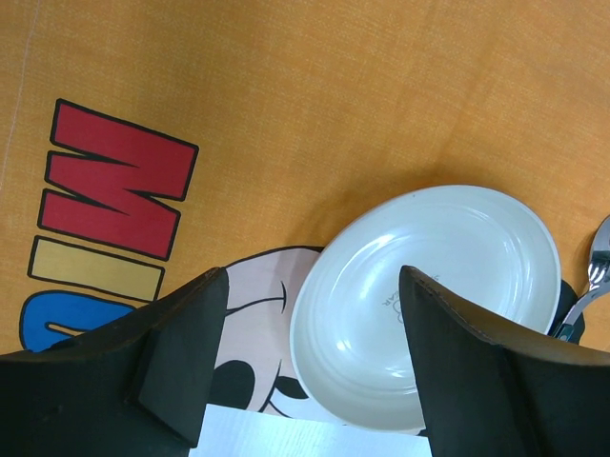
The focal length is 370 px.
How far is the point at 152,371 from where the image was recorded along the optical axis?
0.082 meters

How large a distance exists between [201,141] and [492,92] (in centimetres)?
18.1

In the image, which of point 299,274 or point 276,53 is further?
point 299,274

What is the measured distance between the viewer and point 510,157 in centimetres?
24.9

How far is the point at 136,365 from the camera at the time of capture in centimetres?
7.5

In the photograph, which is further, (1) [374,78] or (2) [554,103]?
(2) [554,103]

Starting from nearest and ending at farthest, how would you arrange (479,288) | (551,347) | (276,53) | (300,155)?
(551,347)
(276,53)
(300,155)
(479,288)

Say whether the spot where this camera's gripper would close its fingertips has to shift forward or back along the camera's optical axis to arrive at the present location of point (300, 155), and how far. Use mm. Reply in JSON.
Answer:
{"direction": "forward", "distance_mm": 75}

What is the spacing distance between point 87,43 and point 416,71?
0.178 meters

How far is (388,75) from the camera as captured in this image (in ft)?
0.710

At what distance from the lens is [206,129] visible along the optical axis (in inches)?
8.28

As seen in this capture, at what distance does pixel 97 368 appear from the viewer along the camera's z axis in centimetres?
6.2

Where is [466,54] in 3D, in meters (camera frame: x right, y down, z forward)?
(0.093, -0.104, 0.220)

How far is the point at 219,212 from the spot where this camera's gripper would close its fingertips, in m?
0.101

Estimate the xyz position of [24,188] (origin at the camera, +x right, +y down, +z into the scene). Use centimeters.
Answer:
(-15.8, -2.3, 20.4)

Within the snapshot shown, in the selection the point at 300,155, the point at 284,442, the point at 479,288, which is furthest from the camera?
the point at 284,442

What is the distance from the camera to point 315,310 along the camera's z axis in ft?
0.868

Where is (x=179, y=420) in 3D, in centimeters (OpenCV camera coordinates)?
(-3.5, 5.1, 9.8)

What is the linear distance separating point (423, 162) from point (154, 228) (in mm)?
173

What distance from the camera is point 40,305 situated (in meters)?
0.228

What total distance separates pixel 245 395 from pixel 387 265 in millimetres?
146

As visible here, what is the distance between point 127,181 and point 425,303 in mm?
178

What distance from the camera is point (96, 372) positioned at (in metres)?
0.062

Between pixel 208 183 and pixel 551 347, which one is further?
pixel 208 183

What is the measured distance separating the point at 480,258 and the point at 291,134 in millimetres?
163

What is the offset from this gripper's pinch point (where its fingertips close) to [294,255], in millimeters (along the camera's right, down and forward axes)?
(-11, -2, 98)

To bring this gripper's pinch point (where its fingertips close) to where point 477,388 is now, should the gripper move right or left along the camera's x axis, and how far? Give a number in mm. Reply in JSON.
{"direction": "right", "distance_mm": 35}
